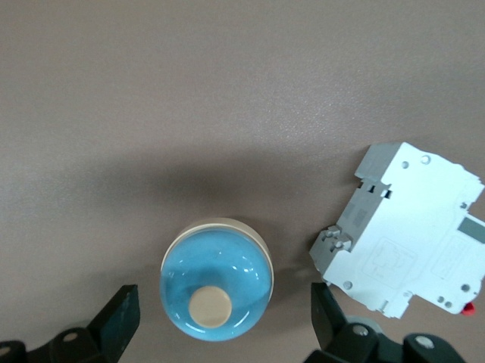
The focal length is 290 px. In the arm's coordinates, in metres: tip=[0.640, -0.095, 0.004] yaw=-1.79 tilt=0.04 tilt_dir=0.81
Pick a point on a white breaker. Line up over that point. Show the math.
White breaker: at (406, 234)
Going straight down, the gripper lands at: (224, 289)
Error right in the image ≈ 0.087 m
Error up in the image ≈ 0.038 m
Image right, in the arm's axes = (cos(yaw), sin(yaw)) = (cos(-1.79), sin(-1.79)) = (-0.217, -0.976)
Image up, in the arm's axes = (-sin(yaw), cos(yaw)) = (0.976, -0.217)
Move = error right × image right + error up × image up = 0.087 × (-0.217, -0.976) + 0.038 × (0.976, -0.217) = (0.018, -0.093) m
Target = tip + move = (0.640, -0.095) + (0.018, -0.093) = (0.658, -0.188) m
Distance to move = √(0.018² + (-0.093)²) = 0.095 m
Lined up to begin with (within 0.02 m)? 0.095 ≥ 0.02, so no
